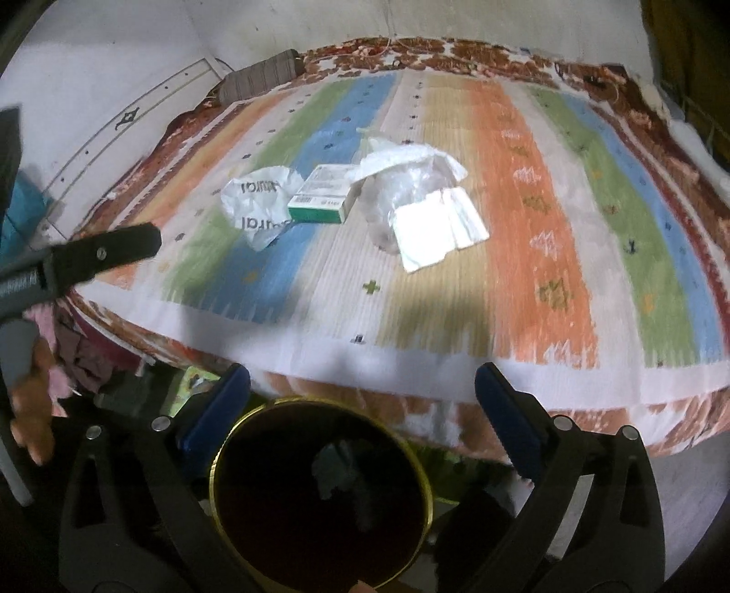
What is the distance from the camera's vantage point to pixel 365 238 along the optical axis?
1.017 ft

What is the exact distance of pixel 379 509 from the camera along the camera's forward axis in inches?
13.13

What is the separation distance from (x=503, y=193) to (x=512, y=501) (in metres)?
0.456

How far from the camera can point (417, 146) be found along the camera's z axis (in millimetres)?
276

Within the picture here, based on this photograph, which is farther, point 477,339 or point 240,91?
point 240,91

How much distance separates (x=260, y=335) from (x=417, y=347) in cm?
15.5

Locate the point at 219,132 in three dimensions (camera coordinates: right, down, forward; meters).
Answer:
(-0.434, -0.475, 0.680)

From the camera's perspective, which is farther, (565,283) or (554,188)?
(554,188)

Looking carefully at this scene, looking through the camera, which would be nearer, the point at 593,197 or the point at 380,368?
the point at 380,368

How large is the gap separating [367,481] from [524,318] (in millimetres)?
347

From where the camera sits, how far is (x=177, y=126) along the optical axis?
81.7 cm

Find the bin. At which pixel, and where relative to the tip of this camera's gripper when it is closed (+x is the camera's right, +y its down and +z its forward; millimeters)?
(320, 497), offset (-73, 321, 249)

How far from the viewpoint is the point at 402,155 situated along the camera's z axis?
0.884 feet

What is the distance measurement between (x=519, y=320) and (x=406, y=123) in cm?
42.1

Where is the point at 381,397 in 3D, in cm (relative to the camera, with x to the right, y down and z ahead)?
(1.7, 9.6, 23.4)

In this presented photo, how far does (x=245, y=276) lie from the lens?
12.46 inches

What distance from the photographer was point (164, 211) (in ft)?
1.535

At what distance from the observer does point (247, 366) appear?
0.266 m
